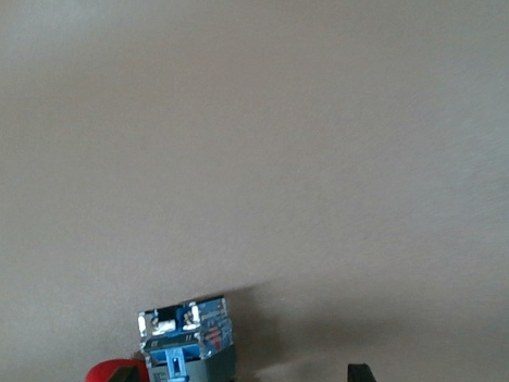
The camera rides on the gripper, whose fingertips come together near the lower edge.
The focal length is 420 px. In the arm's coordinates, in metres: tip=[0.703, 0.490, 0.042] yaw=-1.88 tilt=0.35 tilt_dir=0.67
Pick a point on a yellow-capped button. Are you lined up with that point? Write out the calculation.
Yellow-capped button: at (186, 381)
Spot straight below the gripper: (274, 353)
Offset right in the image ≈ -0.029 m
Offset up in the image ≈ -0.005 m
Image right, in the arm's axes = (cos(yaw), sin(yaw)) = (cos(-1.88), sin(-1.88)) = (-0.304, -0.953)
Image up, in the arm's axes = (-sin(yaw), cos(yaw)) = (0.953, -0.304)
Move = offset right × image right + offset up × image up = -0.029 × (-0.304, -0.953) + (-0.005) × (0.953, -0.304) = (0.004, 0.029) m
New position = tip + move = (0.703, 0.490) + (0.004, 0.029) = (0.707, 0.519) m
Distance to move = √(0.004² + 0.029²) = 0.029 m
Lined up (within 0.02 m)? 0.029 ≥ 0.02, so no
